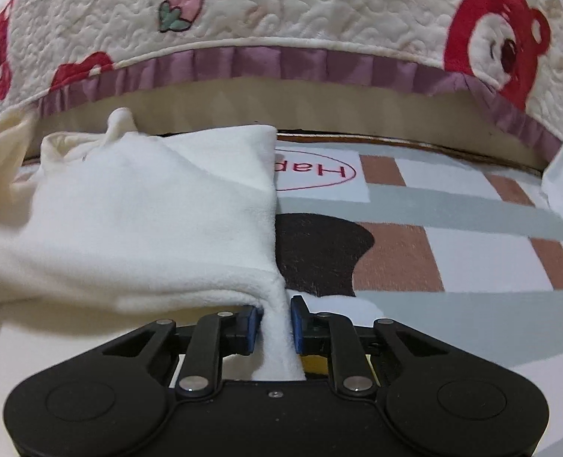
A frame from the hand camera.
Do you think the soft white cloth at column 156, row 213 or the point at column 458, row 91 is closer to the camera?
The soft white cloth at column 156, row 213 sits closer.
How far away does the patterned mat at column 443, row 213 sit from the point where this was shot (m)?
0.230 meters or so.
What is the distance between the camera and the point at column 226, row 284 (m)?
Looks like 0.128 meters.
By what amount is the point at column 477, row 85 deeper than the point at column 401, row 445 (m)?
That's about 0.193 meters.
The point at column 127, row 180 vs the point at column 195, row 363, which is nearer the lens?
The point at column 195, row 363 is the nearer one.
